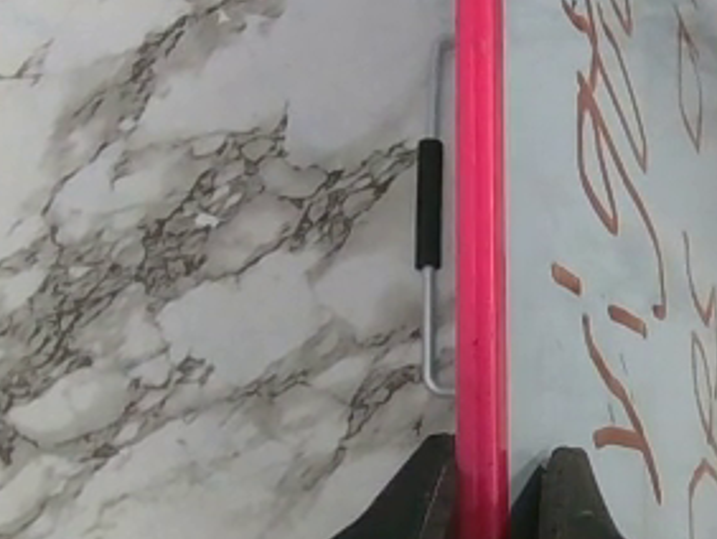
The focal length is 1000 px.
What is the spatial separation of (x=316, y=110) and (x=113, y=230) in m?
0.092

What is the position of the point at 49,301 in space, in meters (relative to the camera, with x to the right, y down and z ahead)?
(-0.109, 0.012, 0.382)

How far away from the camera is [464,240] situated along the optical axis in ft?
0.445

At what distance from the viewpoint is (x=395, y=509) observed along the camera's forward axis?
0.379 feet

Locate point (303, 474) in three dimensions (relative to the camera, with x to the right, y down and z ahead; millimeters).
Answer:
(-20, 76, 372)

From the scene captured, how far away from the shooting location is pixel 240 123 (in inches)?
16.14

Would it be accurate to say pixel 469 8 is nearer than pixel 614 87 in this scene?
Yes

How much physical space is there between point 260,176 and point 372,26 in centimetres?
8.2

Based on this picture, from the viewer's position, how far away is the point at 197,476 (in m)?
0.368

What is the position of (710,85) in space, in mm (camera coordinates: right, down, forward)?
(106, -56, 293)

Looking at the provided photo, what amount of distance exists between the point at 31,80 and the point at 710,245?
0.266m

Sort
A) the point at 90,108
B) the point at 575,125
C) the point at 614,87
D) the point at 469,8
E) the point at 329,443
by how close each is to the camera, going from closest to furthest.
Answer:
the point at 469,8 < the point at 575,125 < the point at 614,87 < the point at 329,443 < the point at 90,108

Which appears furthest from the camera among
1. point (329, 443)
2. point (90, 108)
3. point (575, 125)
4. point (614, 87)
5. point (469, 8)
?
point (90, 108)

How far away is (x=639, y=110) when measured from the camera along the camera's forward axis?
0.214 metres

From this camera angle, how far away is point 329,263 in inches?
15.63

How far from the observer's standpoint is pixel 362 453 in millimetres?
376

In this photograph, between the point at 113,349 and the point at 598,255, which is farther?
the point at 113,349

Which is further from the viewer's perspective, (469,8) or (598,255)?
(598,255)

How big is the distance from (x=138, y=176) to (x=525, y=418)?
0.287m

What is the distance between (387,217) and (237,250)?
60 millimetres

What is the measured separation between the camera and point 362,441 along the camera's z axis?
0.378 metres

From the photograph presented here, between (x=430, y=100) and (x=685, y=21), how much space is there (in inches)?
6.33

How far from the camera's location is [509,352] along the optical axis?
0.136 meters
